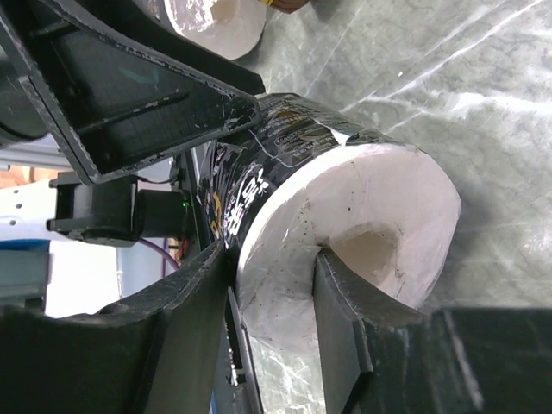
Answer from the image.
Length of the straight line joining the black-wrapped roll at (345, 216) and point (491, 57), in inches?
Straight line: 4 inches.
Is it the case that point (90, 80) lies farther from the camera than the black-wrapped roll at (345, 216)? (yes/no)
Yes
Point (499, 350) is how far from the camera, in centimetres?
Close to 3 centimetres.
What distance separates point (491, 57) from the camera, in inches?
The depth is 6 inches.
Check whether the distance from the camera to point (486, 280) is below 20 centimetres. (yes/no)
Yes
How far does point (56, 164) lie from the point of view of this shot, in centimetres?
I'd estimate 69 centimetres.
